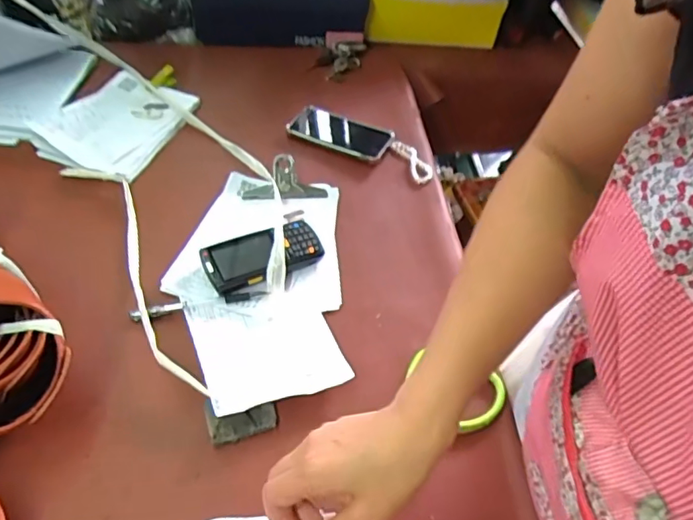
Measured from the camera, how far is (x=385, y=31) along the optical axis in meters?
1.081

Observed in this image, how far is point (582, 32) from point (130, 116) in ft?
3.678

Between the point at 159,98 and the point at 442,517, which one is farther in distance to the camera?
the point at 159,98

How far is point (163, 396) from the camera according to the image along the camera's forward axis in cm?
55.1

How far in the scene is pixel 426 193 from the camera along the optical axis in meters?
0.793

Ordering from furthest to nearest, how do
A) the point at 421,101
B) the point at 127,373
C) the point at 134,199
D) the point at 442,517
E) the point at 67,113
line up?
the point at 421,101, the point at 67,113, the point at 134,199, the point at 127,373, the point at 442,517

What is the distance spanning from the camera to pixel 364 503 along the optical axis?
357 mm

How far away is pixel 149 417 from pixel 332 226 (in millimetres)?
339

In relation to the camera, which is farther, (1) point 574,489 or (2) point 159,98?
(2) point 159,98

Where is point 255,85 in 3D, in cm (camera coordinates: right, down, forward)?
(-17.9, -34.4, 103.8)

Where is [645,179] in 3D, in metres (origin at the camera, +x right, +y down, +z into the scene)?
(0.122, -0.033, 0.216)

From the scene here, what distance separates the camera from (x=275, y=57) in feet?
3.309

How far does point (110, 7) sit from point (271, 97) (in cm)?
33.6

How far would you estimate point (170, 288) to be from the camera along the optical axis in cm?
63.4

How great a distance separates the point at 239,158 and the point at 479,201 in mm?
530

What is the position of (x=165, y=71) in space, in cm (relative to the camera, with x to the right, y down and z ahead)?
(-30.8, -32.1, 89.7)

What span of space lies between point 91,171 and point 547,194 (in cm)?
63.9

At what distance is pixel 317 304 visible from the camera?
2.092ft

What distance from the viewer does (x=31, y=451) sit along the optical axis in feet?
1.662

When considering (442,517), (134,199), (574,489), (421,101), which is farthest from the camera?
(421,101)

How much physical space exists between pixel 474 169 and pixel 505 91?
85.1 cm

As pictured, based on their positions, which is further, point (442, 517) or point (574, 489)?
point (442, 517)

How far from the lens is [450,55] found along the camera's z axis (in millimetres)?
1151
